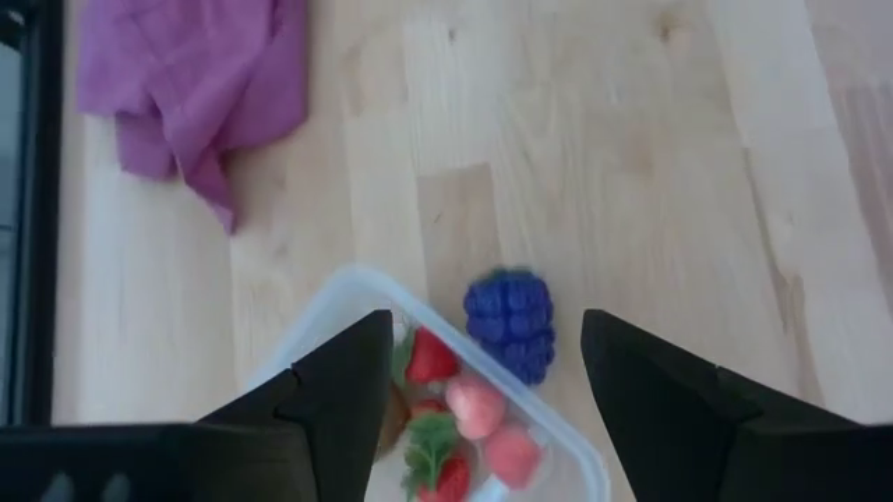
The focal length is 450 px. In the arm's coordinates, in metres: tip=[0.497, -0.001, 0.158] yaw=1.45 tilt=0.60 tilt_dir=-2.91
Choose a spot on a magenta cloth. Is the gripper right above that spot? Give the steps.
Magenta cloth: at (196, 77)
Spot straight below the gripper: (527, 342)
Offset right in the image ≈ -0.210 m
Offset up in the image ≈ 0.174 m
Image right, in the arm's axes = (cos(yaw), sin(yaw)) = (cos(1.45), sin(1.45)) = (0.121, 0.993)
Image up, in the arm's axes = (-sin(yaw), cos(yaw)) = (-0.993, 0.121)
Move = offset right × image right + offset up × image up = -0.210 × (0.121, 0.993) + 0.174 × (-0.993, 0.121) = (-0.198, -0.187) m
Target = tip + move = (0.497, -0.001) + (-0.198, -0.187) = (0.299, -0.188) m
Length of the move = √((-0.198)² + (-0.187)²) = 0.272 m
Lined up (within 0.02 m)? 0.272 ≥ 0.02, so no
